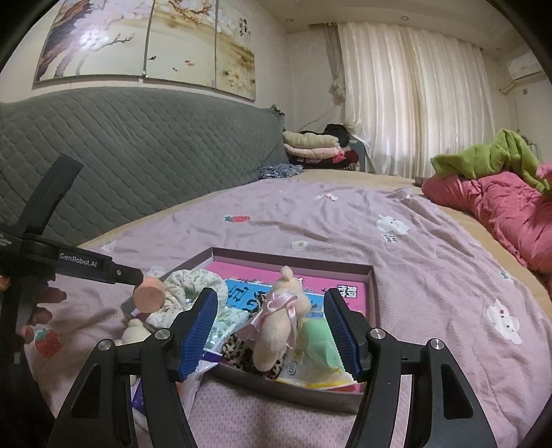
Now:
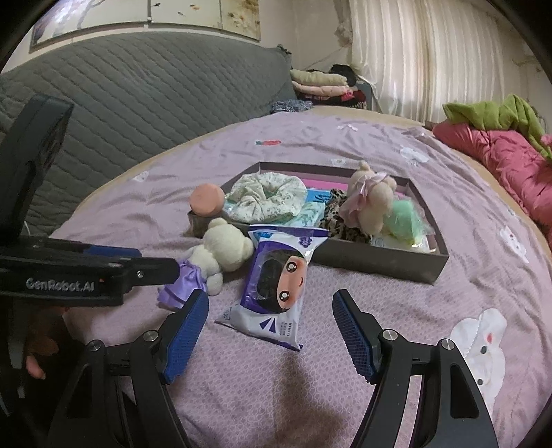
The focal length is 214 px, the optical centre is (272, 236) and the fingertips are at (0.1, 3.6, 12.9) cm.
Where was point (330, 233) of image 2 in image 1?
[229, 355]
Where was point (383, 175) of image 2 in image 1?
[288, 297]
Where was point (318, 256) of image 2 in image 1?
[216, 376]
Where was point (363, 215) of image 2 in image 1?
[256, 346]
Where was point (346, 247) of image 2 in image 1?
[238, 377]
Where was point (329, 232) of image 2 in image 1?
[228, 353]
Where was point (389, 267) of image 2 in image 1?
[296, 398]
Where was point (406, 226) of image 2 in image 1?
[320, 356]
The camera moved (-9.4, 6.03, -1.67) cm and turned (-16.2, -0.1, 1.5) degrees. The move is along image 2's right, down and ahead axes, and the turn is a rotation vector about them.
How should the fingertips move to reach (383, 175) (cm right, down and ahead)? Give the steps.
Match in image 1: (288, 297)
Lens distortion: too large to triangulate
Depth ~ 17.9 cm
Right of the camera ~ 10.6 cm
Down from the camera ~ -5.8 cm
From the fingertips = (right, down, depth) - fingertips = (10.6, -5.8, 17.9) - (0.1, 3.6, 12.9) = (10.5, -9.4, 5.0) cm
Between the fingers? no
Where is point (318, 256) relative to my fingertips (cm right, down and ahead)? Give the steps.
Match in image 1: (216, 376)
Lens distortion: too large to triangulate
Depth ~ 21.1 cm
Right of the camera ~ 4.7 cm
Down from the camera ~ 2.1 cm
From the fingertips = (right, down, depth) - fingertips = (4.7, 2.1, 21.1) - (0.1, 3.6, 12.9) = (4.6, -1.5, 8.2) cm
Between the fingers? no
